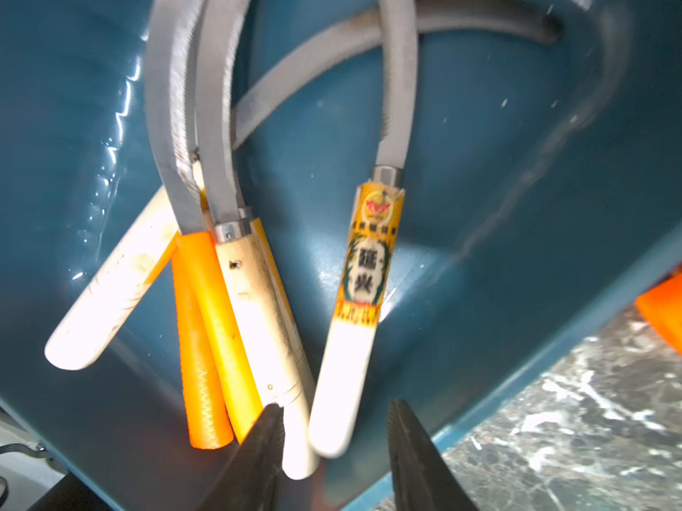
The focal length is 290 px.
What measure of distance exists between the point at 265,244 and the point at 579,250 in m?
0.136

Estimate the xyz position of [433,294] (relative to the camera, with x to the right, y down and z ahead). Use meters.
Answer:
(0.051, 0.020, 0.157)

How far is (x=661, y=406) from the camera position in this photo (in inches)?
5.97

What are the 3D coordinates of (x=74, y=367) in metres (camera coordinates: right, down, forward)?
(-0.141, 0.055, 0.149)

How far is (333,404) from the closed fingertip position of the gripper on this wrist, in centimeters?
4.3

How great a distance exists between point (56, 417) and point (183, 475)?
8.6 centimetres

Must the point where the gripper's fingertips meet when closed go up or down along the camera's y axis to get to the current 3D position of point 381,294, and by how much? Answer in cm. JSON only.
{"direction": "up", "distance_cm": 3.4}

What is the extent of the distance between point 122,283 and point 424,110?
6.68 inches

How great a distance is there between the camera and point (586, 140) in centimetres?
12.0

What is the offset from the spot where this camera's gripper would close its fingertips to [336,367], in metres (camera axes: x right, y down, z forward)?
(-0.001, -0.002, 0.037)

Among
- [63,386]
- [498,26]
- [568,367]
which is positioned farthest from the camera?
[63,386]

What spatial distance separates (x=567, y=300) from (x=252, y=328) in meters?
0.125

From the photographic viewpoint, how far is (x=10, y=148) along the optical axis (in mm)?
145

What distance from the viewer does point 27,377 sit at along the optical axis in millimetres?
179

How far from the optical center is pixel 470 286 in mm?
142

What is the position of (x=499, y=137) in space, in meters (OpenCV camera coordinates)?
(0.074, -0.051, 0.134)

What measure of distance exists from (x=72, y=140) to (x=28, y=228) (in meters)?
0.061

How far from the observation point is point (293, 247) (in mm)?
171

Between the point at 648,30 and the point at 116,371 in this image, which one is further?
the point at 116,371

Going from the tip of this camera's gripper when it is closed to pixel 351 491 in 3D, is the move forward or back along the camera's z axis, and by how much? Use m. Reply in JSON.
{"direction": "forward", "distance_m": 0.030}

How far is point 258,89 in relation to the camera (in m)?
0.137

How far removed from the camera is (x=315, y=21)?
0.138m

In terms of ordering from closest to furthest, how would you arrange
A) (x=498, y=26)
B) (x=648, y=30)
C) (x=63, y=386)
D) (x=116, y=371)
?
(x=648, y=30)
(x=498, y=26)
(x=63, y=386)
(x=116, y=371)

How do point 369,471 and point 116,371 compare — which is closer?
point 369,471

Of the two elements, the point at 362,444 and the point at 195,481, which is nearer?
the point at 362,444

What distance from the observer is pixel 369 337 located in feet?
0.429

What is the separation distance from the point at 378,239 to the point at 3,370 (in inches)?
9.58
